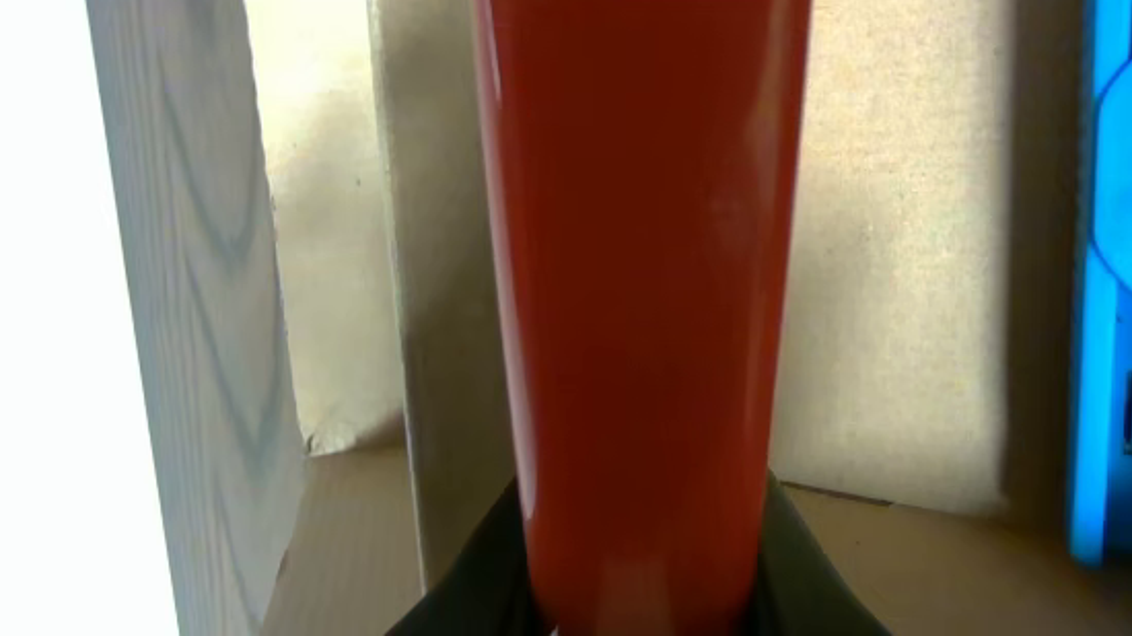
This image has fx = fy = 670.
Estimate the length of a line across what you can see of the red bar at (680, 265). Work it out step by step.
Actual size ≈ 2.3 cm
Edges: (497, 265), (785, 265)
Size in the image = 785 - 497 = 288 px
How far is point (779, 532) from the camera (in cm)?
7.1
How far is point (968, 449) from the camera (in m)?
0.148
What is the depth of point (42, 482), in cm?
31.6
